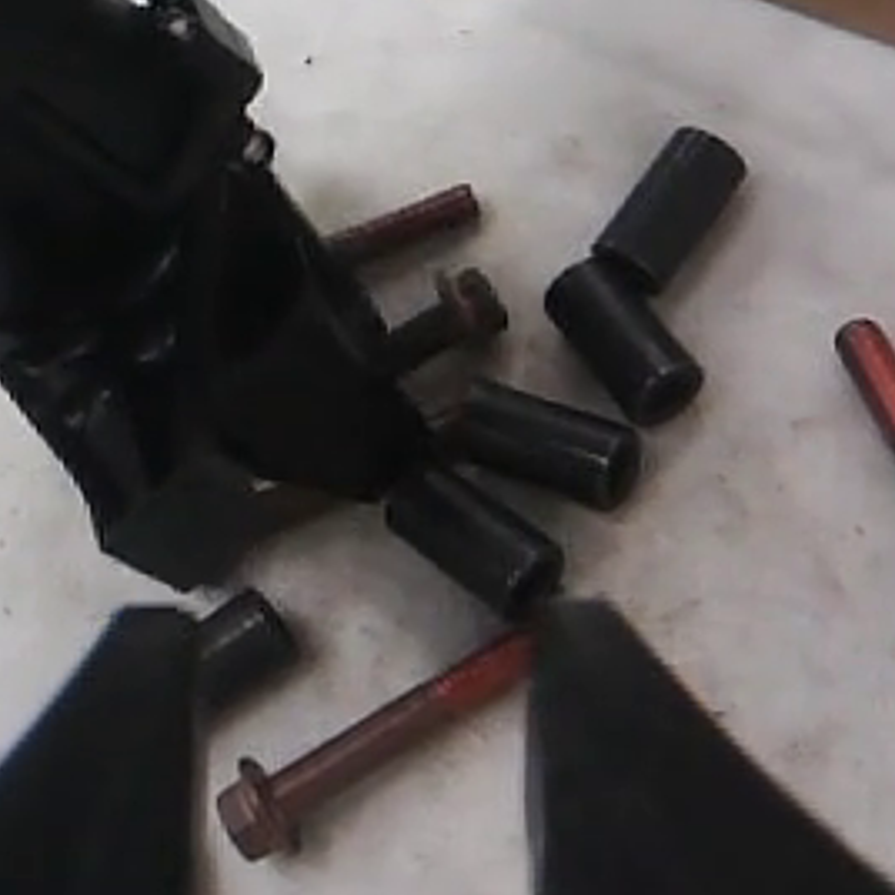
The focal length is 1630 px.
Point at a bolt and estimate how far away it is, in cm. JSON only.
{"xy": [265, 809], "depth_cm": 31.0}
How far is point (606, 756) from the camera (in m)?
0.093
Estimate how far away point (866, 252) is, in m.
0.343
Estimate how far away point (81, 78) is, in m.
0.258
